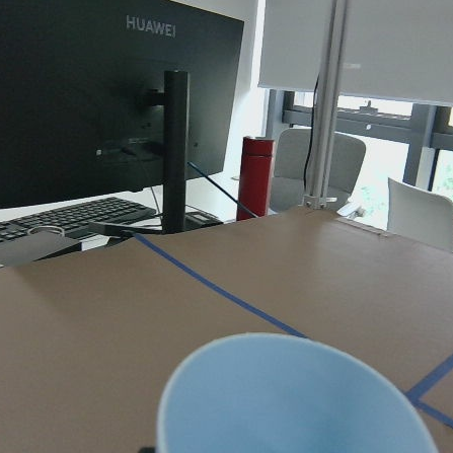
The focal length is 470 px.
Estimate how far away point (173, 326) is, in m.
0.44
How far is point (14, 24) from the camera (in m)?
0.56
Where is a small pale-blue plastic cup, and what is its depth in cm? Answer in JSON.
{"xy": [251, 392], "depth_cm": 18.8}
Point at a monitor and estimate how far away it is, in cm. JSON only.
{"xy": [74, 50], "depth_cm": 63.5}
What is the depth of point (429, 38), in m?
1.64
